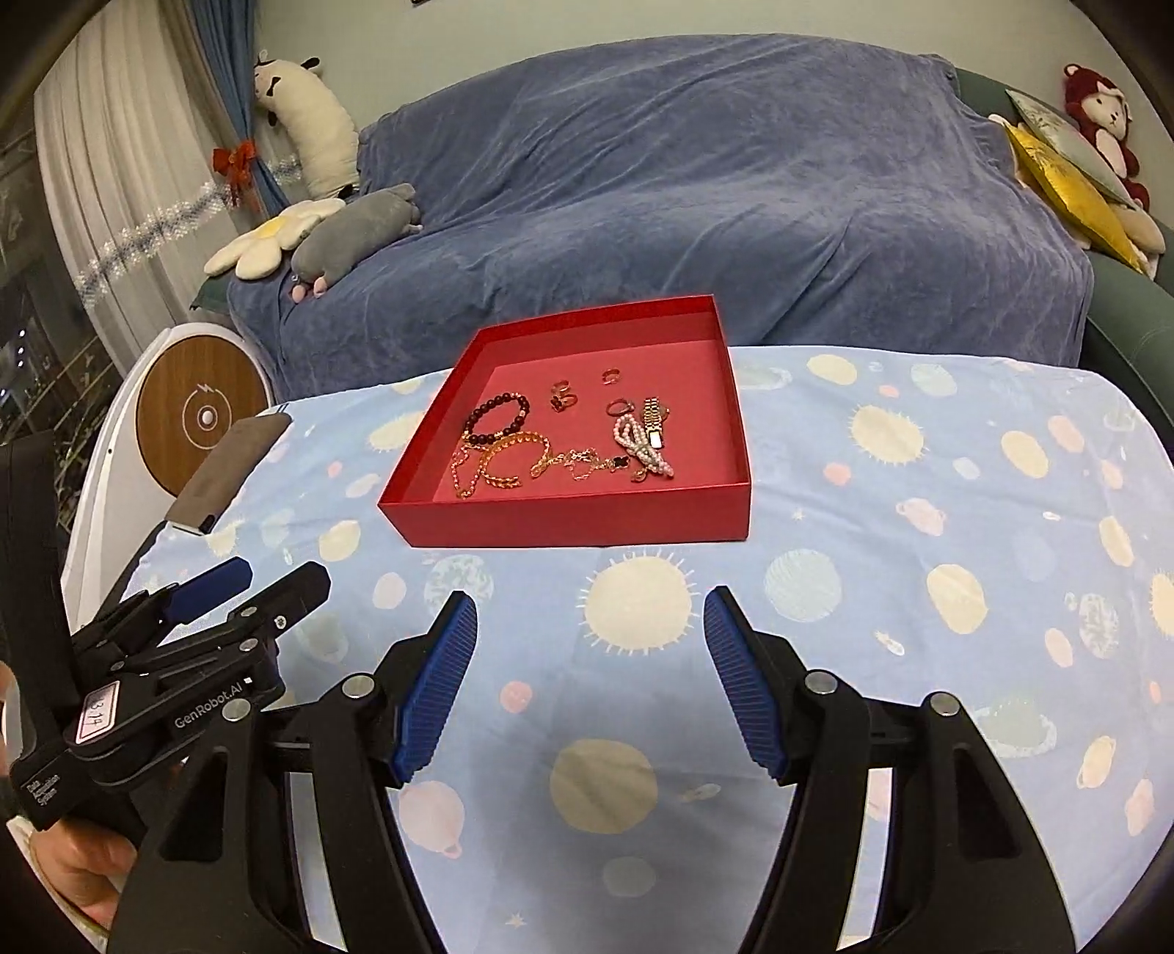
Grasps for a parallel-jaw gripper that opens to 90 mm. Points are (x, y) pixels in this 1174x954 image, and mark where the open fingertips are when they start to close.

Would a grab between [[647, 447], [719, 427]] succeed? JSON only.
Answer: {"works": false, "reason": "finger_hits_object"}

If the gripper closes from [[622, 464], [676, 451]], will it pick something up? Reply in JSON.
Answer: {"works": true}

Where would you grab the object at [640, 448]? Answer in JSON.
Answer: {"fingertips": [[620, 482], [671, 407]]}

